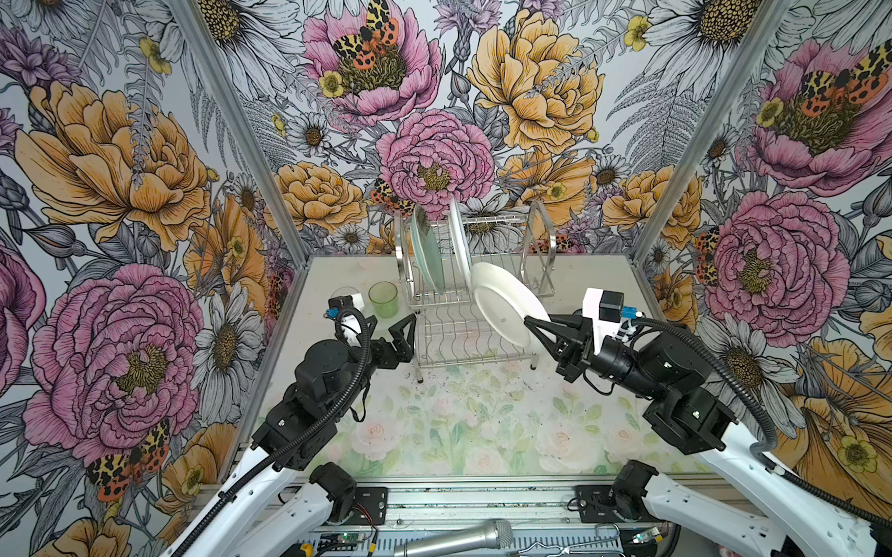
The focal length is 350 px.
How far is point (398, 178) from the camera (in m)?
1.050
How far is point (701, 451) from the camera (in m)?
0.457
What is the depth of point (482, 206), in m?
1.125
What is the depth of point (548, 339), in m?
0.542
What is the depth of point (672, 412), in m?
0.449
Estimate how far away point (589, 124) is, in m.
0.932
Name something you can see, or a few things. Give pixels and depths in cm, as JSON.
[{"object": "green glass jar", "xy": [383, 295], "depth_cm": 105.6}, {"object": "pale green plate", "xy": [426, 249], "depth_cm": 84.6}]
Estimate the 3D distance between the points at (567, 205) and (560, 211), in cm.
2.8
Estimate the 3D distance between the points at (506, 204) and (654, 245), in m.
0.532
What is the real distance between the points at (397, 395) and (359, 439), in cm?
13.5
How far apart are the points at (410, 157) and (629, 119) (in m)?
0.589
